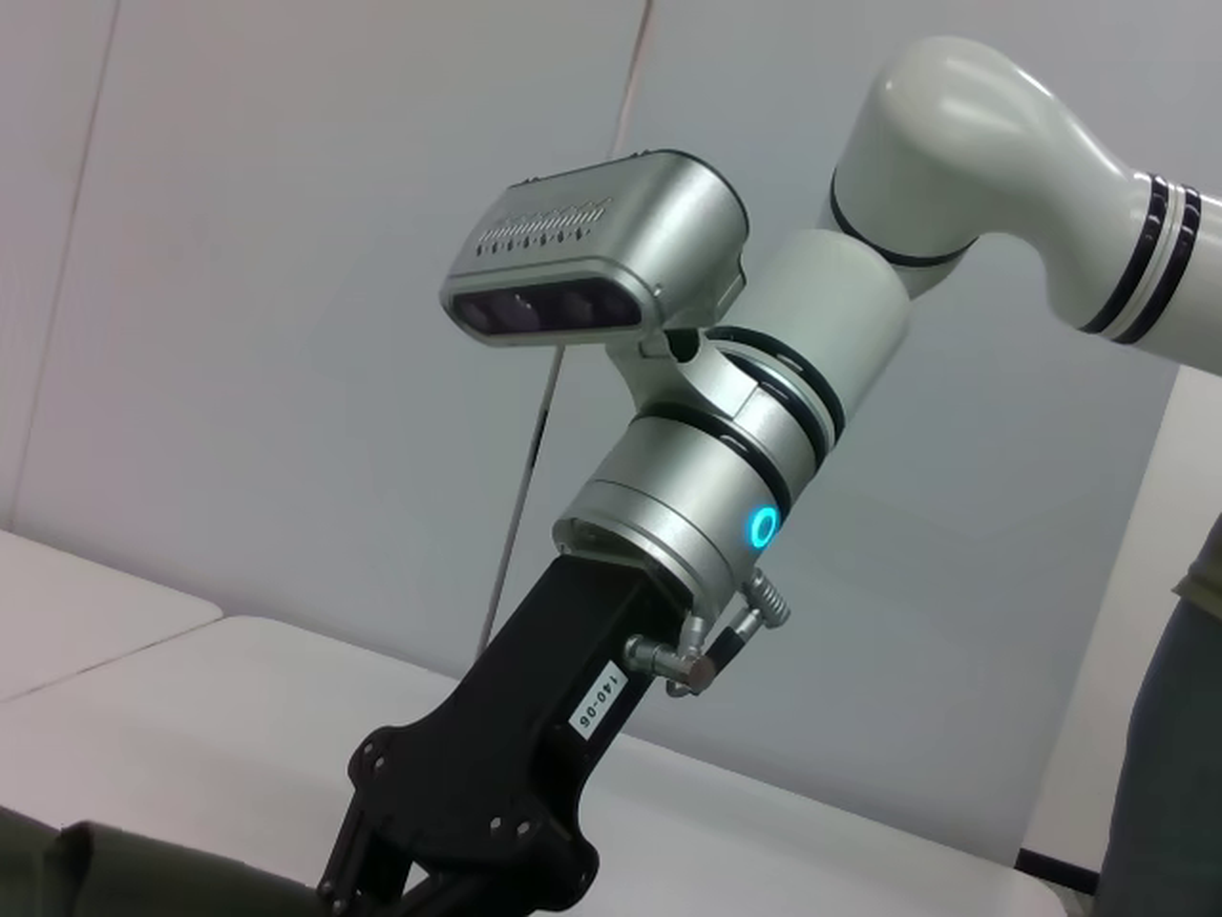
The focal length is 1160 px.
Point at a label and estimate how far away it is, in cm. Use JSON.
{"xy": [596, 702], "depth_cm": 36.0}
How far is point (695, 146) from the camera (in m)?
0.777
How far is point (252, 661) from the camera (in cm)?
75.4
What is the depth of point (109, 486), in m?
0.868
